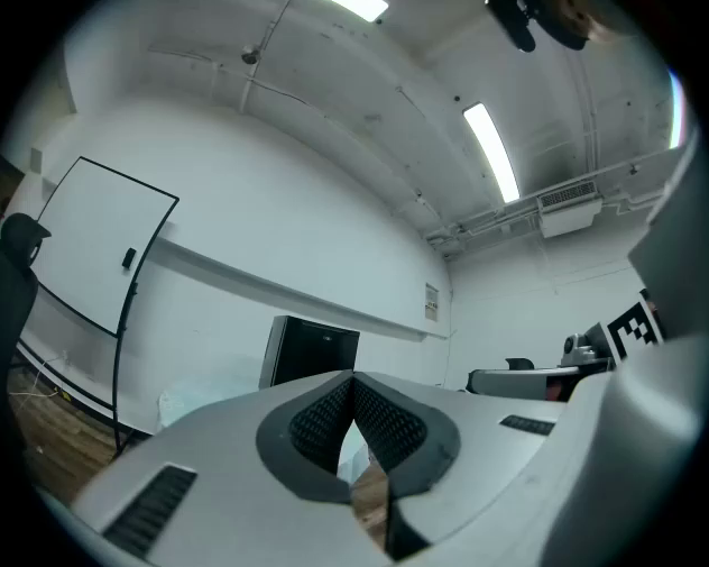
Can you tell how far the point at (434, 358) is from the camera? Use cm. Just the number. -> 244.4
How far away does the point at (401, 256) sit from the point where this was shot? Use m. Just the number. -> 2.209
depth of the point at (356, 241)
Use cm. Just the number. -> 174.5
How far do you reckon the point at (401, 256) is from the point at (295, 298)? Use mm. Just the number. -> 1477
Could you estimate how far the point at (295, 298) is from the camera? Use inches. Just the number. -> 54.5
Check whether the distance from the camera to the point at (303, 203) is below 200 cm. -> yes
